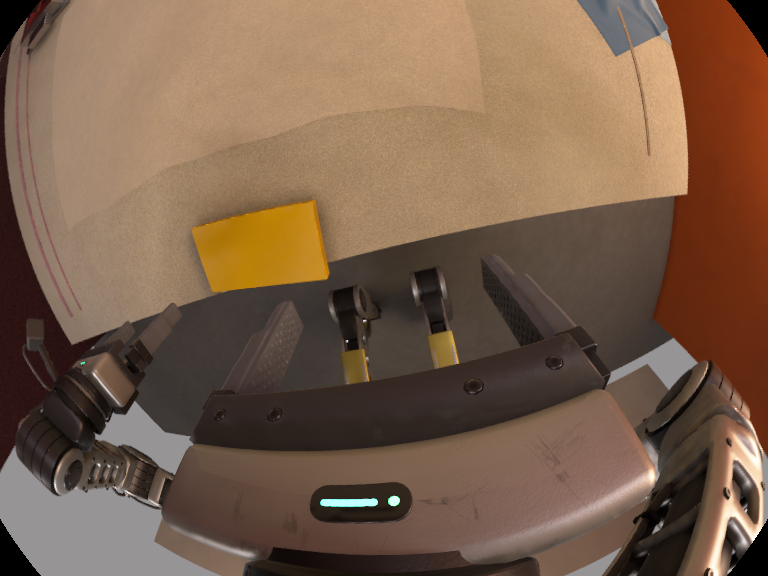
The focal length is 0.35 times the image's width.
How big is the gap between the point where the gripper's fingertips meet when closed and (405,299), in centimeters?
110.7

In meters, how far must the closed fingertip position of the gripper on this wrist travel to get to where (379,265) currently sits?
1.027

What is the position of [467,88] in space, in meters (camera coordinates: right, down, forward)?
(0.115, -0.274, 0.288)

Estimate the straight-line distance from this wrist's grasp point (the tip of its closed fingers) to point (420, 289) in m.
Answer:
0.574

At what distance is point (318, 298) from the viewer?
125.1cm

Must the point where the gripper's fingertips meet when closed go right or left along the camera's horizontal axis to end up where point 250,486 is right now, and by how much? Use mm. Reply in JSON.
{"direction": "left", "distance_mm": 30}

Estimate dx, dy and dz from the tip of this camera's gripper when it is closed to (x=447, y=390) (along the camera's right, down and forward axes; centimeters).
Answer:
(1.3, 2.0, -9.6)

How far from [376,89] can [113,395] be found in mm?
455

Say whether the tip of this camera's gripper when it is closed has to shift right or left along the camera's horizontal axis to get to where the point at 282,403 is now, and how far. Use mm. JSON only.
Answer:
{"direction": "left", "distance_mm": 29}

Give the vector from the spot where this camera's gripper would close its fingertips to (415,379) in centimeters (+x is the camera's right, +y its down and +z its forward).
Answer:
(0.6, 1.9, -9.0)

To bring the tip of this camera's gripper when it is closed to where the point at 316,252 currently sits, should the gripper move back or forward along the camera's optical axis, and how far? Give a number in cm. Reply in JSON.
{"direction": "forward", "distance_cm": 22.9}

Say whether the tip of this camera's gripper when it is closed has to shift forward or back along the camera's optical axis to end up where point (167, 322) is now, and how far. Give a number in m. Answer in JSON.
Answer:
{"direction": "forward", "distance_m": 0.073}

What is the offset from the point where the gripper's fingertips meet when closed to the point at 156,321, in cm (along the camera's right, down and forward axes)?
(-23.6, 3.1, 5.5)

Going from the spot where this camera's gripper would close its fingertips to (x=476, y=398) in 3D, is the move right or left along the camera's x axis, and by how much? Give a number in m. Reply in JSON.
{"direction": "right", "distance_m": 0.019}

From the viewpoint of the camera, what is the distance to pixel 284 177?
349 mm

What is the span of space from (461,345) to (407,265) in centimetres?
55.8

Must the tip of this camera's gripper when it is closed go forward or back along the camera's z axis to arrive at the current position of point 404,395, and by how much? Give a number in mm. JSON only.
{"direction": "back", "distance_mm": 94}

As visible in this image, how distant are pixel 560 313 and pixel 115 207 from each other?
0.698 metres

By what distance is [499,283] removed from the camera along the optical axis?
0.385 ft

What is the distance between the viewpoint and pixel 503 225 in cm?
108.2
